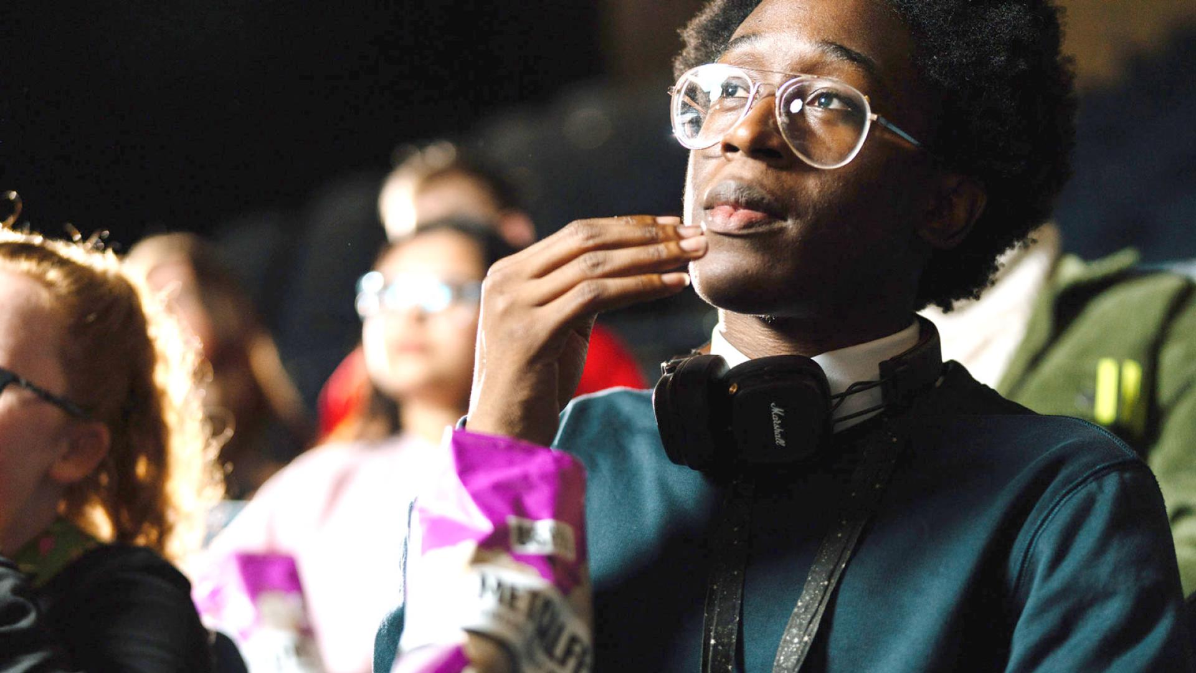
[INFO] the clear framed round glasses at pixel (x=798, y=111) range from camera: 118cm
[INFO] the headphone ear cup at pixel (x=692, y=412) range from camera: 117cm
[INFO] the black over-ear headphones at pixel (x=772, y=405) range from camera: 115cm
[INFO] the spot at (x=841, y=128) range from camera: 118cm
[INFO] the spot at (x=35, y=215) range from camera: 137cm
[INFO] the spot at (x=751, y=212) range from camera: 117cm
